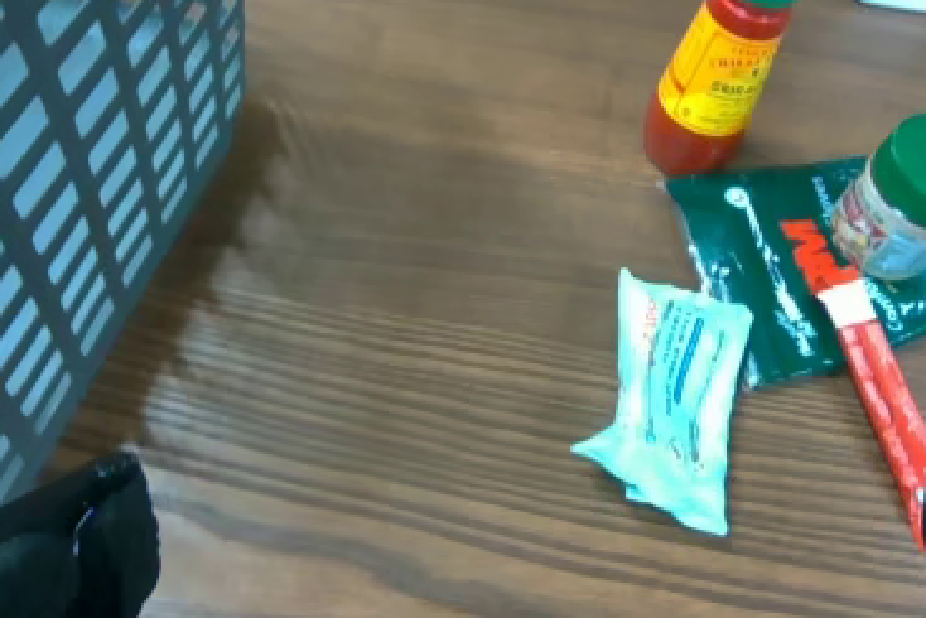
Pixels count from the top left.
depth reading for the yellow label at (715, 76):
46.2 cm
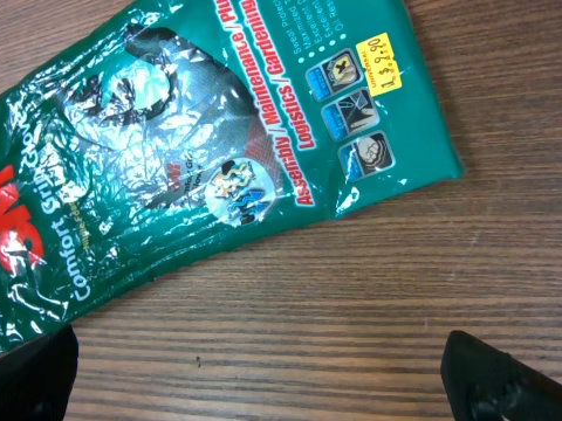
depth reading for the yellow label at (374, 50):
14.2 cm
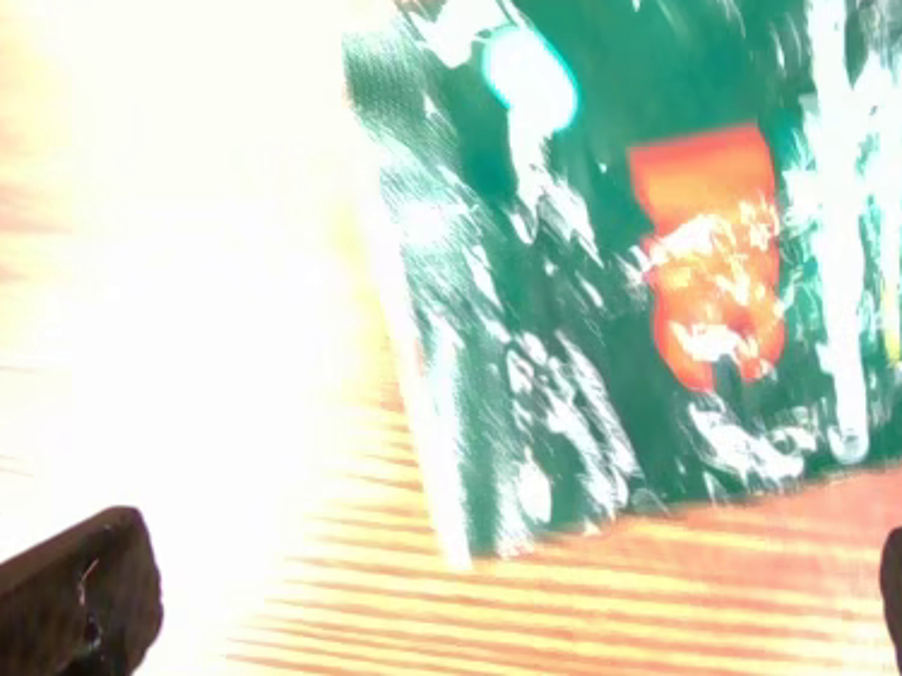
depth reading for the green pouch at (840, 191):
17.4 cm
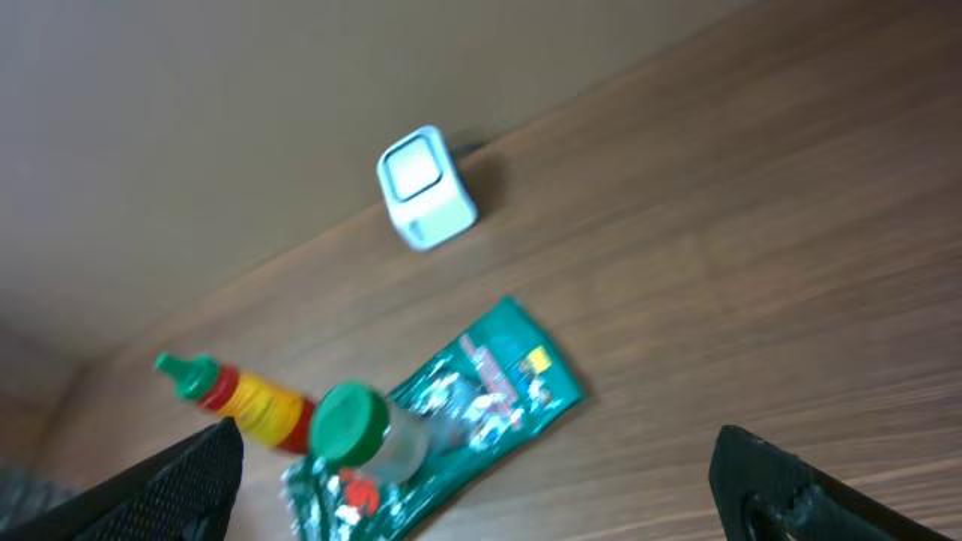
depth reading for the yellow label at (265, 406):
45.3 cm
